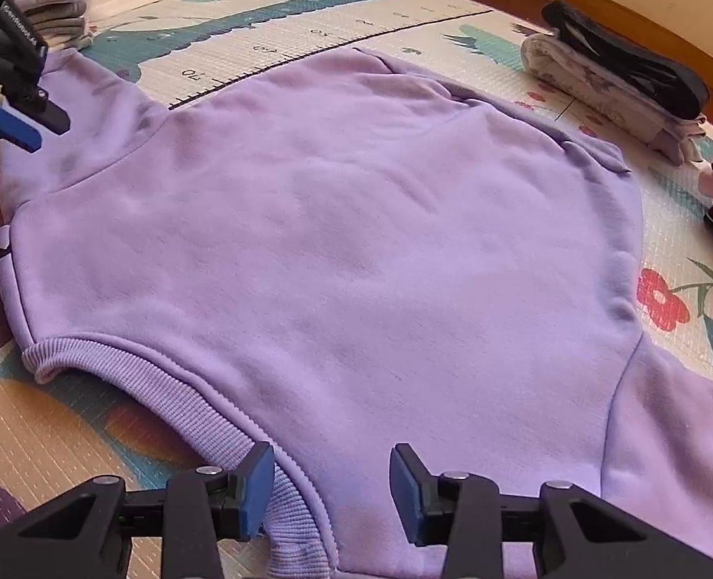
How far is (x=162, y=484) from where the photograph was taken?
0.545 ft

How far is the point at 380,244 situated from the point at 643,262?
217 millimetres

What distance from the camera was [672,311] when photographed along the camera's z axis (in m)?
0.289

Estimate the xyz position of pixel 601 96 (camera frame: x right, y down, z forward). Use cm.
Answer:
(30.5, -24.8, 49.8)

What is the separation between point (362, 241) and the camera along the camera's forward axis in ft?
0.860

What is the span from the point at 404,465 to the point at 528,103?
1.598 ft

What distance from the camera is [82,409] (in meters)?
0.182

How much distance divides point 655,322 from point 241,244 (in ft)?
0.893

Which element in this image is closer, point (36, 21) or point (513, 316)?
point (513, 316)

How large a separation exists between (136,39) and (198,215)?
1.364 ft

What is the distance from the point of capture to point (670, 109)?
426 mm

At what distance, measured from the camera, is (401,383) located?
0.673 feet

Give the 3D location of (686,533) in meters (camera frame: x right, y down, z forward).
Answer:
(0.164, 0.112, 0.165)

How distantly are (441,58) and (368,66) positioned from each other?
16.1cm

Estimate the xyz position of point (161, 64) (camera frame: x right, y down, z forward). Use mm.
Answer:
(-205, -250, 439)

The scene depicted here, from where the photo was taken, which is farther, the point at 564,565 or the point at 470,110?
the point at 470,110

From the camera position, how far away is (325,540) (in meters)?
0.150

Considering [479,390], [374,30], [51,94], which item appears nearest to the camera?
[479,390]

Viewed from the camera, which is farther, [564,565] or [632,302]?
[632,302]

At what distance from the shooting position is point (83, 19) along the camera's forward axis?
437 millimetres

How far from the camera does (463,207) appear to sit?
304 millimetres

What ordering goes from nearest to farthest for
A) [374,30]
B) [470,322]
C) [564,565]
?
[564,565] < [470,322] < [374,30]

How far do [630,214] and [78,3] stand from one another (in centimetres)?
62.9
